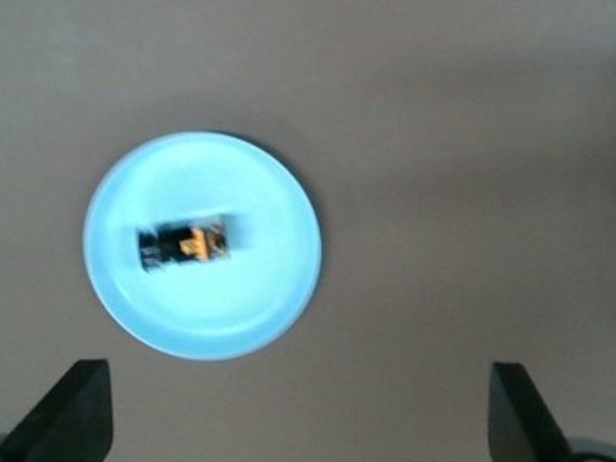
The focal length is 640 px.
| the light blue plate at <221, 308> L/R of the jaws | left |
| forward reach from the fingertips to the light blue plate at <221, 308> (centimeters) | 35.6 |
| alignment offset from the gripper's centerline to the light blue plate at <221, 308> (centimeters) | left by 8.9 and down by 9.6 |
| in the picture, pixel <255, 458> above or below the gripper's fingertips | below |
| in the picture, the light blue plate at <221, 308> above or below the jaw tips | above |
